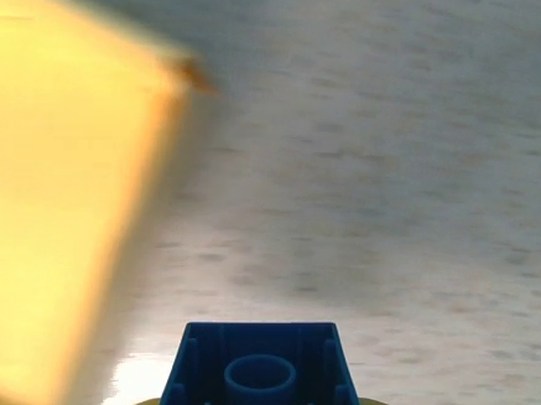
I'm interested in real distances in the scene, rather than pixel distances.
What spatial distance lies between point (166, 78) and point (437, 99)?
8.1 centimetres

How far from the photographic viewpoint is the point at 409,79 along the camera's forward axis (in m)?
0.147

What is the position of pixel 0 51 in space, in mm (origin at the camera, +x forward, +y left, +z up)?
(152, 85, 47)

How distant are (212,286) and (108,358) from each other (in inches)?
1.78

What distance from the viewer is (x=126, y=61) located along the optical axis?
0.492 ft

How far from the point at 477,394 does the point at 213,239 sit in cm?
9.9

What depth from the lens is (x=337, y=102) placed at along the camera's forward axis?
14.9cm

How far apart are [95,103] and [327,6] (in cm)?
7.6

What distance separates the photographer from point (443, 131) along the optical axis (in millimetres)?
148

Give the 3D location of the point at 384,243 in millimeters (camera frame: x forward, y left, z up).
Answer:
(152, -35, -13)

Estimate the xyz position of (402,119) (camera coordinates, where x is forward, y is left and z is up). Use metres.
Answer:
(0.149, -0.039, 0.024)

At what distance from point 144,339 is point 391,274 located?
8.4 centimetres

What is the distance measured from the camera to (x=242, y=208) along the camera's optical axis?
15.3 centimetres

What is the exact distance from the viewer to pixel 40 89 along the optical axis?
152 millimetres

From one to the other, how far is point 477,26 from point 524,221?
59 mm

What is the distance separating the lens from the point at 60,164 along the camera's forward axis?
154 millimetres

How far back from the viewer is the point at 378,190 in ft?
0.494

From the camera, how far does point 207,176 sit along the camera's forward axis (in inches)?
6.03
